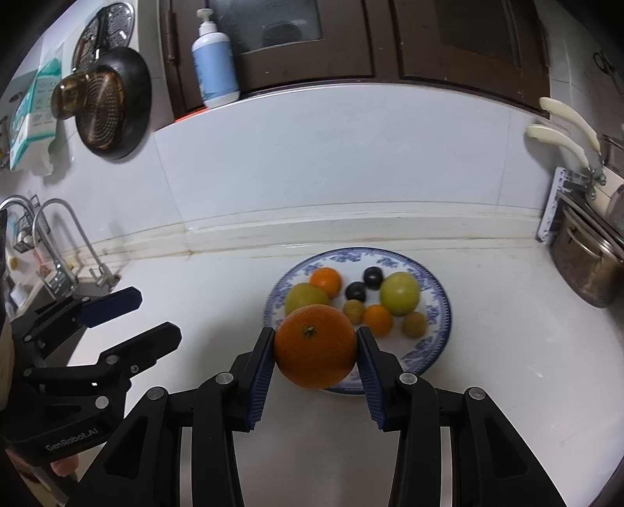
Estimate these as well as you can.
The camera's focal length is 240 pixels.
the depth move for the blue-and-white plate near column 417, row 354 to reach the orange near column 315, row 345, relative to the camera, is closer
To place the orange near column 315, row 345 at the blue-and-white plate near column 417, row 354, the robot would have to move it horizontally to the right in the image.
